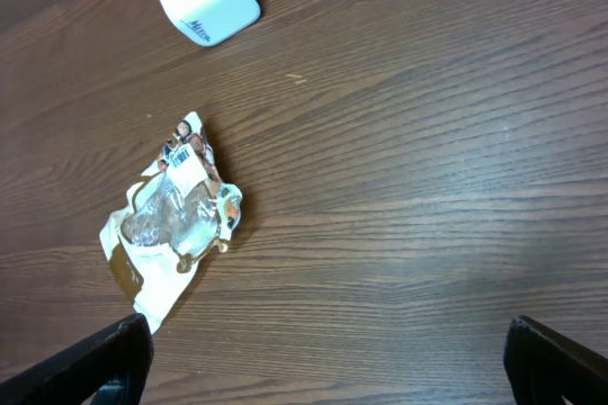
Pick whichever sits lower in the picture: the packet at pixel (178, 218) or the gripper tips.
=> the gripper tips
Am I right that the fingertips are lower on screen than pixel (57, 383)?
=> no
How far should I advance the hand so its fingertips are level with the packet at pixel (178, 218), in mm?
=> 280 millimetres
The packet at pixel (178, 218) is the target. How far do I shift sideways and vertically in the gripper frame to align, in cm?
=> left by 16.3 centimetres; down by 11.2 centimetres
